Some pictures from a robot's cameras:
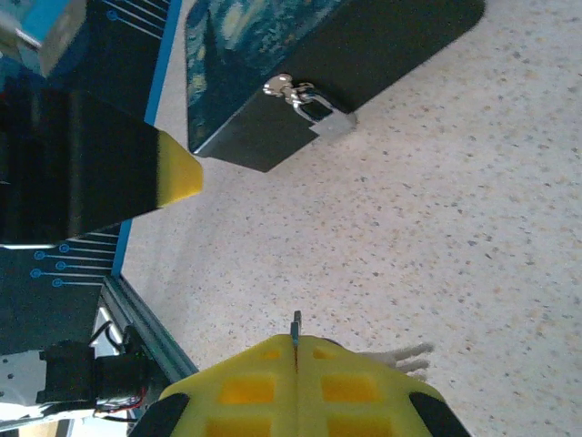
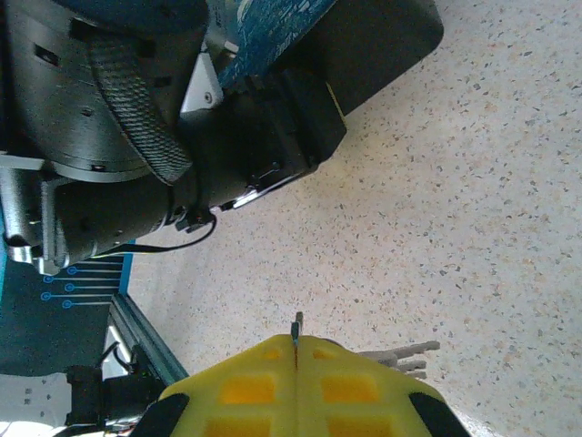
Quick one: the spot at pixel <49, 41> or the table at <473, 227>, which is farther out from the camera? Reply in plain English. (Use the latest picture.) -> Of the table at <473, 227> and the spot at pixel <49, 41>, the more remote from the camera is the table at <473, 227>.
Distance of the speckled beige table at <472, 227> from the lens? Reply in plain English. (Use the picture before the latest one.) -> Along the camera's viewing axis, the speckled beige table at <472, 227> is 21.3 cm out.
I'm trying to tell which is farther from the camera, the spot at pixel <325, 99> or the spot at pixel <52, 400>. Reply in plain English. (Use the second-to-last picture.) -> Of the spot at pixel <325, 99> and the spot at pixel <52, 400>, the camera is farther from the spot at pixel <52, 400>.
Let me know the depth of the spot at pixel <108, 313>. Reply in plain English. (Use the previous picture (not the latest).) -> Along the camera's viewing axis, the spot at pixel <108, 313> is 71.5 cm out.
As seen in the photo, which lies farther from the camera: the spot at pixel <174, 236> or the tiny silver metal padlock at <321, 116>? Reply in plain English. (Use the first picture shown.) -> Of the two, the spot at pixel <174, 236> and the tiny silver metal padlock at <321, 116>, the farther is the spot at pixel <174, 236>.
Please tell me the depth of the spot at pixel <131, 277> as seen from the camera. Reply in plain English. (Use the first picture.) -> Relative to the camera, the spot at pixel <131, 277> sits at a depth of 65.1 cm.
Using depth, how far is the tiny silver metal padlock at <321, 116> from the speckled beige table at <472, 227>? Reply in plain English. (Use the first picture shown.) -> The speckled beige table at <472, 227> lies at a distance from the tiny silver metal padlock at <321, 116> of about 13.9 cm.
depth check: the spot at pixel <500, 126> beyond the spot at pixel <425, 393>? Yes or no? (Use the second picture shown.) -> Yes.
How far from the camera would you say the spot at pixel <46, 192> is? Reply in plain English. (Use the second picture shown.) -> The spot at pixel <46, 192> is at a depth of 12.3 cm.
